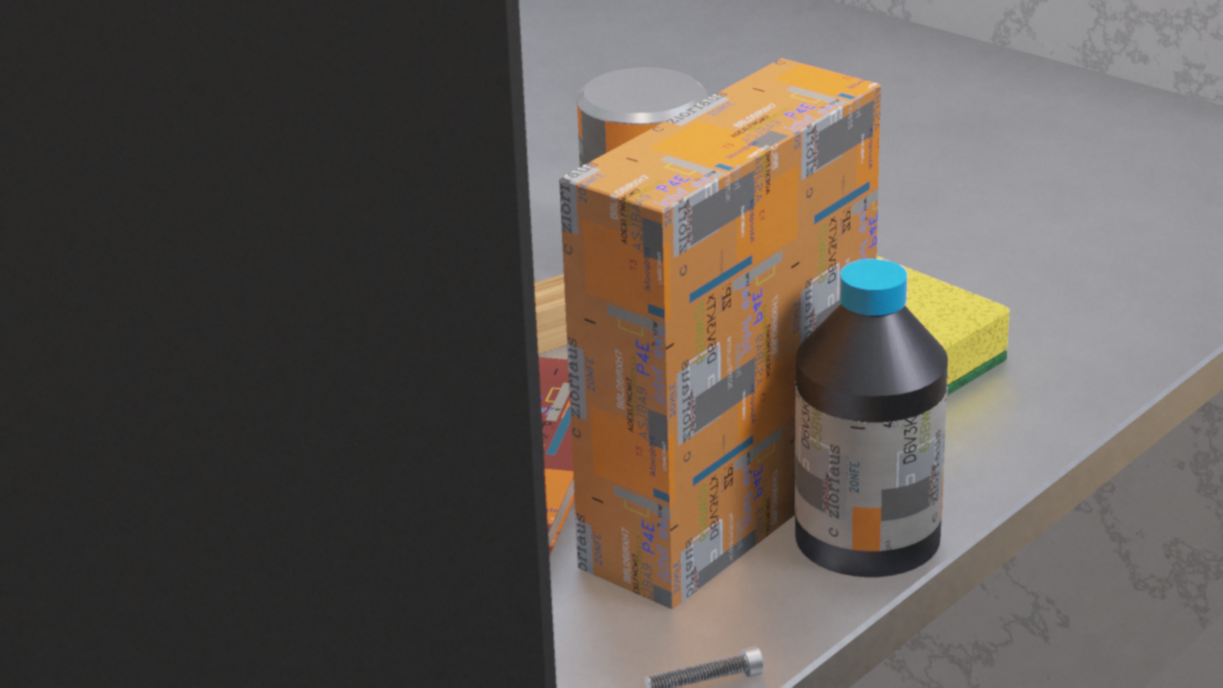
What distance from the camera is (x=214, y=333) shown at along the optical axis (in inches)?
27.66

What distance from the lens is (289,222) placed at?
2.204 feet

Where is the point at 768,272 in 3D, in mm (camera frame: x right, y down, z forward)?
(71, -32, 1063)

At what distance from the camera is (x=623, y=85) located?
1340 mm

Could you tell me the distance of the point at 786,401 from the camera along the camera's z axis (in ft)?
3.638

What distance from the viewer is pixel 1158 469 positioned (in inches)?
67.45

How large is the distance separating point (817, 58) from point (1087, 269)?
1.162 feet

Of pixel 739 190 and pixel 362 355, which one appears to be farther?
pixel 739 190

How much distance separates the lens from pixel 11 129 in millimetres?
695

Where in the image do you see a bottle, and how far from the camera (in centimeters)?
[869, 430], 106.1 centimeters

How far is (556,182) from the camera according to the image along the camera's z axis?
1.488 metres

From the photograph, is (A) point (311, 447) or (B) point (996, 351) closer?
(A) point (311, 447)

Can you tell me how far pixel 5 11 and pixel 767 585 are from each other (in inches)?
20.90

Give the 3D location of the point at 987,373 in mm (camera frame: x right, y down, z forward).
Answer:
(201, 16, 1262)

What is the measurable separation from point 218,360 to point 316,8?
4.96 inches

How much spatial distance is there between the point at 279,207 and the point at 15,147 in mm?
88

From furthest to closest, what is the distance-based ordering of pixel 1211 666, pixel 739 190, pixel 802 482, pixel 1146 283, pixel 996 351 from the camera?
pixel 1146 283 > pixel 996 351 > pixel 802 482 > pixel 739 190 > pixel 1211 666

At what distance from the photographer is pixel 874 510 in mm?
1082
